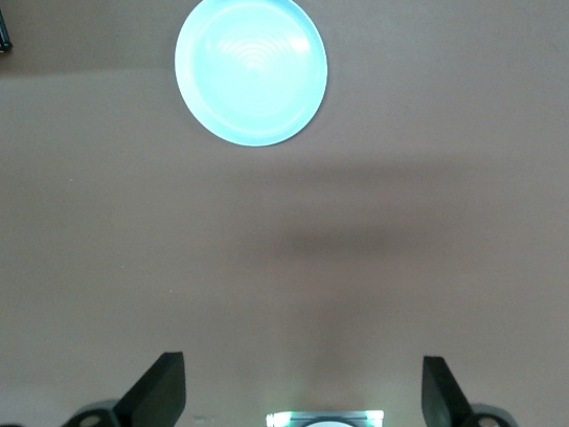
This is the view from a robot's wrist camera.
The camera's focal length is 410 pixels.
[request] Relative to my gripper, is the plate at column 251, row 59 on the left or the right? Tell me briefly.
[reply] My answer: left.
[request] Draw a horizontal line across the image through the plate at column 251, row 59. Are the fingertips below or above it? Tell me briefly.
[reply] The fingertips appear below the plate at column 251, row 59 in the image.
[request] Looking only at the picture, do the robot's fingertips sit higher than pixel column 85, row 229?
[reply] No.
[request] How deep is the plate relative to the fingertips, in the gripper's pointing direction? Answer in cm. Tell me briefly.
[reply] 36.7cm more.
